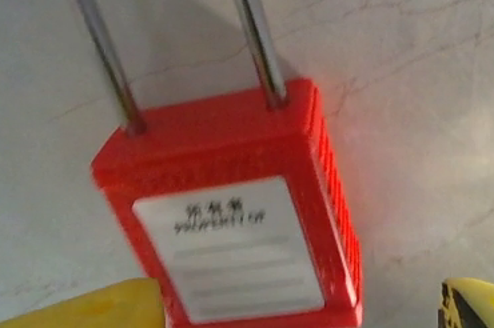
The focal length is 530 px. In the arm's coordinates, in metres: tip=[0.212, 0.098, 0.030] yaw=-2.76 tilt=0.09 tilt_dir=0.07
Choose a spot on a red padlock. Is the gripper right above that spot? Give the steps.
Red padlock: at (234, 216)
Where the gripper would land: (301, 294)
Error right in the picture ≈ -0.011 m
Error up in the picture ≈ 0.017 m
Picture right, in the arm's axes = (cos(yaw), sin(yaw)) = (cos(-2.76), sin(-2.76)) = (-0.928, -0.372)
Picture up, in the arm's axes = (-sin(yaw), cos(yaw)) = (0.372, -0.928)
Move = error right × picture right + error up × picture up = -0.011 × (-0.928, -0.372) + 0.017 × (0.372, -0.928) = (0.017, -0.012) m
New position = tip + move = (0.212, 0.098) + (0.017, -0.012) = (0.229, 0.086) m
Length of the move = √(0.017² + (-0.012)²) = 0.021 m
Lined up (within 0.02 m)? 0.021 ≥ 0.02, so no
